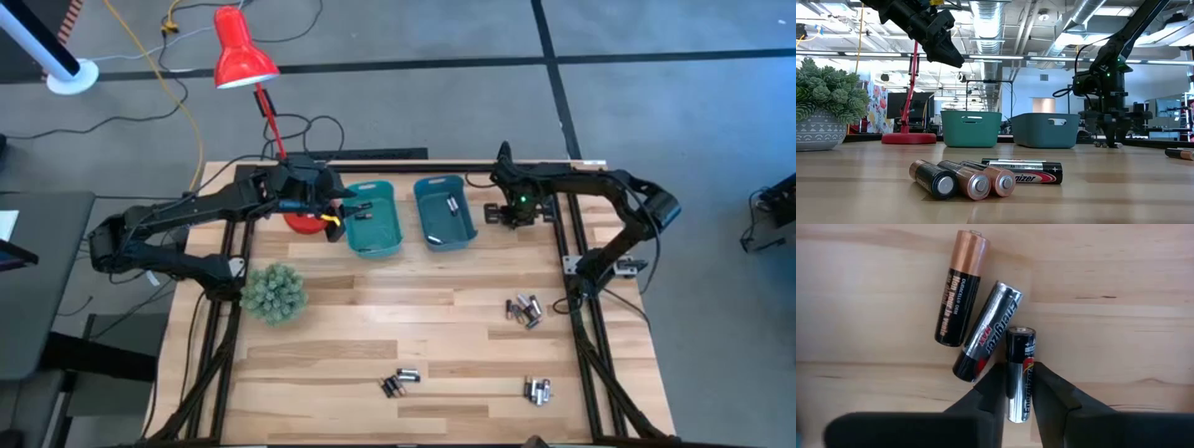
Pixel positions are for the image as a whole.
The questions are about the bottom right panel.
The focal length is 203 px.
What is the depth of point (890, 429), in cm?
3.7
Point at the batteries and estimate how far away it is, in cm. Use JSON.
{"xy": [1017, 370], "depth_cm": 8.2}
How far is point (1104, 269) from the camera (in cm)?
8.1
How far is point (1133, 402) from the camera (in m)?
0.104
